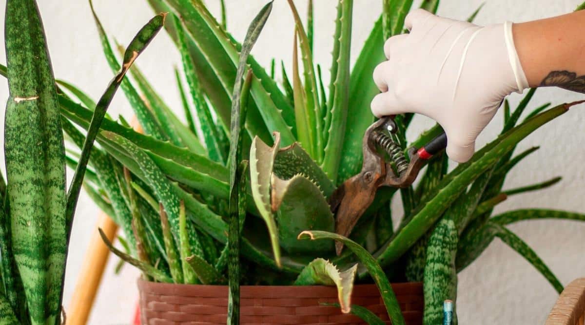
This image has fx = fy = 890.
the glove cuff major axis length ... 0.062 m
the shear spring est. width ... 0.012 m
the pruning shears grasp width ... 0.053 m
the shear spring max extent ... 0.042 m
